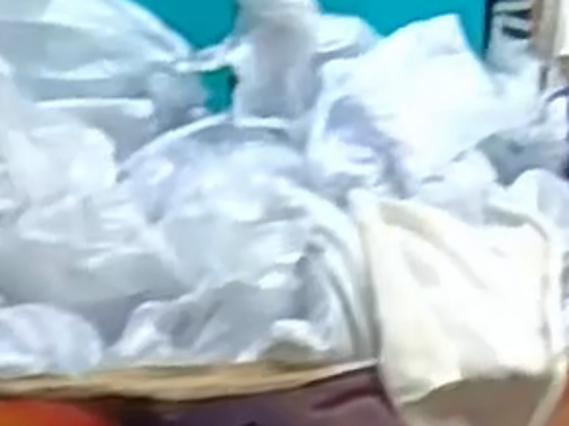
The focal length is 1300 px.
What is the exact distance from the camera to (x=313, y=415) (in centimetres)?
68.3

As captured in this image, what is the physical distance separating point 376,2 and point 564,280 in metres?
0.250

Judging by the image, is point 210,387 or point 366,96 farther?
point 366,96

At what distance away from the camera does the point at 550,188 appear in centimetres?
76.7

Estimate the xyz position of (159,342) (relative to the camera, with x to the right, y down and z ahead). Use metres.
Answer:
(-0.062, 0.066, 0.681)

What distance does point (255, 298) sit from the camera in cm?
69.9

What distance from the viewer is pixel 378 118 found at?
0.791 m

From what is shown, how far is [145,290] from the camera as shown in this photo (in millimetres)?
704

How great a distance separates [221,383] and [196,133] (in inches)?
7.88

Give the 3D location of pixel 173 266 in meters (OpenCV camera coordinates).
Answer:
(-0.057, 0.029, 0.707)

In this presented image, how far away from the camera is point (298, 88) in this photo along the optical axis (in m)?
0.818

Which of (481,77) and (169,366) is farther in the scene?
(481,77)

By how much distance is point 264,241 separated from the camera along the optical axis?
69.6cm

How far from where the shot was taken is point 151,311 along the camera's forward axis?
683mm

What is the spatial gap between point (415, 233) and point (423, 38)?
7.39 inches

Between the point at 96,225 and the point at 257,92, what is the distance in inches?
5.98

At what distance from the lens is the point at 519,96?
87.2 cm

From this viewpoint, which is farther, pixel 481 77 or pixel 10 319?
pixel 481 77

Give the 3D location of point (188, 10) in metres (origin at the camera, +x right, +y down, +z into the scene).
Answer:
(-0.058, -0.127, 0.851)

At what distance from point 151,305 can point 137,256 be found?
0.034 meters

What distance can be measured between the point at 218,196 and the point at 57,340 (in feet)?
0.456
